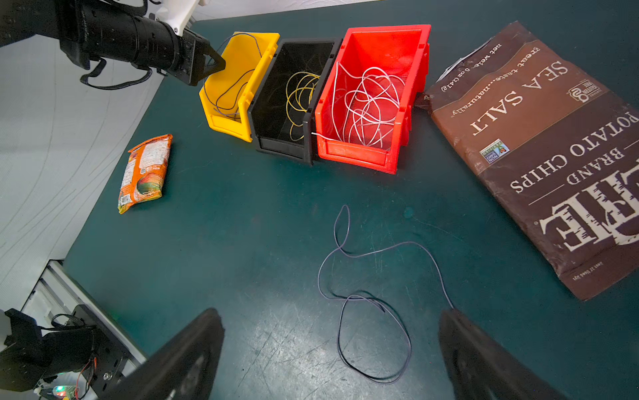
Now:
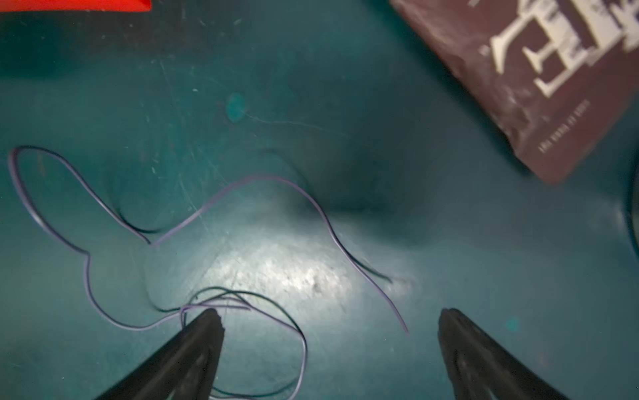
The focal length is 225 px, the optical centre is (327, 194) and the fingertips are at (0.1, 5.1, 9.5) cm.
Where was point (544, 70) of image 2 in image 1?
[567, 239]
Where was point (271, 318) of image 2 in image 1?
[393, 322]
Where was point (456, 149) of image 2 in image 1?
[522, 265]
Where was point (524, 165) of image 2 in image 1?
[565, 286]
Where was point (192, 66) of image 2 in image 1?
[394, 192]
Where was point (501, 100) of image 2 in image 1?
[546, 246]
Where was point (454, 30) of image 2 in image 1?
[520, 211]
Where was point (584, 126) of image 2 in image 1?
[601, 275]
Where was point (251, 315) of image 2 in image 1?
[381, 314]
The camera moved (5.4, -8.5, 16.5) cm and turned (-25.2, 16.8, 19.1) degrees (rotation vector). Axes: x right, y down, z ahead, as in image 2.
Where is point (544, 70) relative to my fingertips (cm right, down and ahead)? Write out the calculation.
Same point in image 1: (567, 239)
Lens distortion: small
Without the rotation = (567, 239) rotated by (25.2, -16.8, -19.1) degrees = (455, 80)
Disparity in x = 455 − 544 = -89 px
Pixels from centre = 455 − 327 = 128 px
Depth = (focal length × move right − pixels from centre × move ahead) / disparity = (225 × 5.4 − 128 × 16.5) / (-89) = (1215 − 2112) / (-89) = -897 / (-89) = 10.1 cm
Right of the camera ≈ 9.8 cm
Down from the camera ≈ -5.3 cm
Offset = (right, down, depth) − fingertips = (9.8, -5.3, 10.1) − (0.1, 5.1, 9.5) = (9.7, -10.4, 0.6) cm
Between the fingers? no
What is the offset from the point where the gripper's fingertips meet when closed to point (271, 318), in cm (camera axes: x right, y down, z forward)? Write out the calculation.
Same point in image 1: (393, 322)
Lens distortion: small
Without the rotation = (393, 322) rotated by (25.2, -16.8, -19.1) degrees = (339, 196)
Disparity in y = 196 − 318 = -122 px
Pixels from centre = 196 − 194 = 2 px
Depth = (focal length × move down − pixels from centre × move ahead) / disparity = (225 × (-8.5) − 2 × 16.5) / (-122) = (-1912.5 − 33) / (-122) = -1945.5 / (-122) = 15.9 cm
Right of the camera ≈ -4.0 cm
Down from the camera ≈ 8.2 cm
Offset = (right, down, depth) − fingertips = (-4.0, 8.2, 15.9) − (0.1, 5.1, 9.5) = (-4.1, 3.1, 6.4) cm
Between the fingers? no
